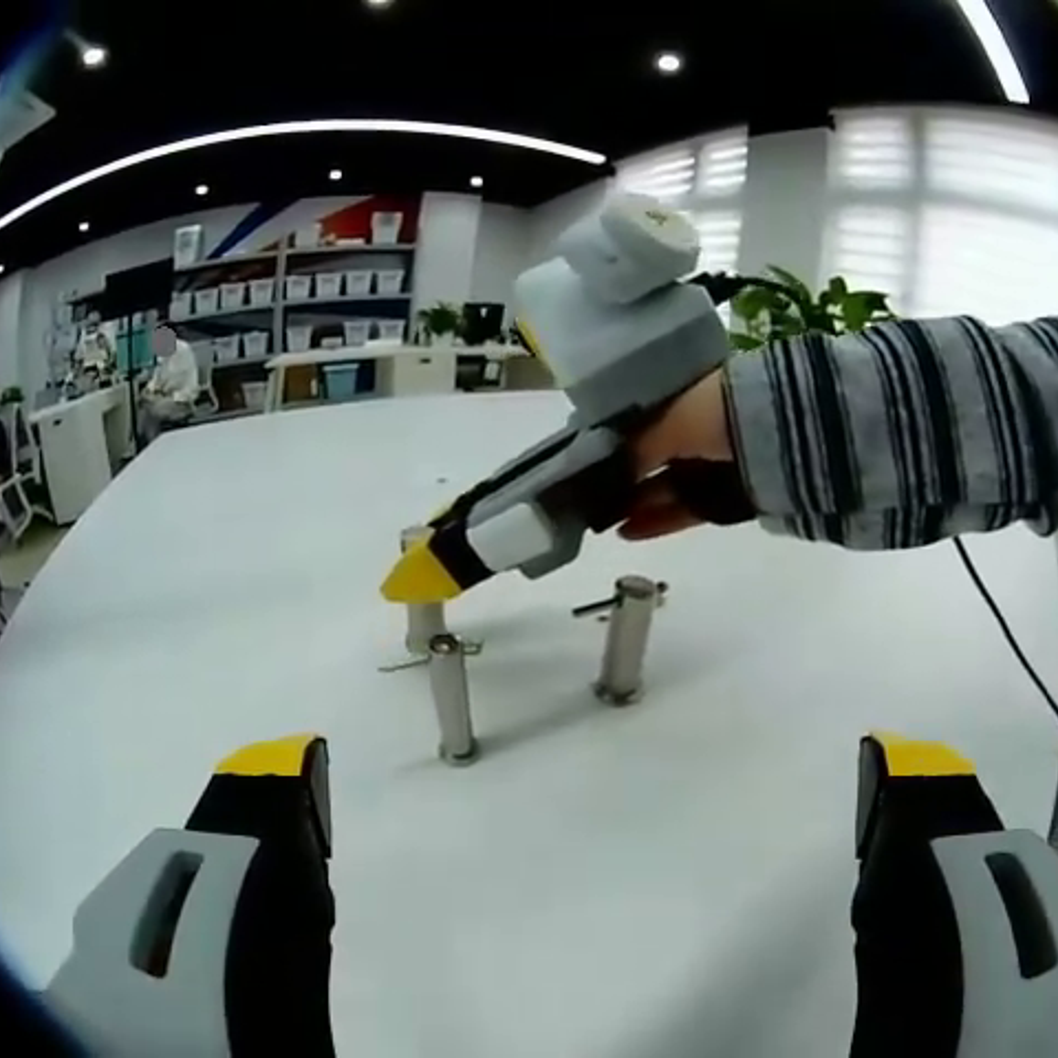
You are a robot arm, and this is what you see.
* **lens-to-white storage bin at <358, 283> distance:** 3913 millimetres
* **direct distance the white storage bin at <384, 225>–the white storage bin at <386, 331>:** 1239 millimetres
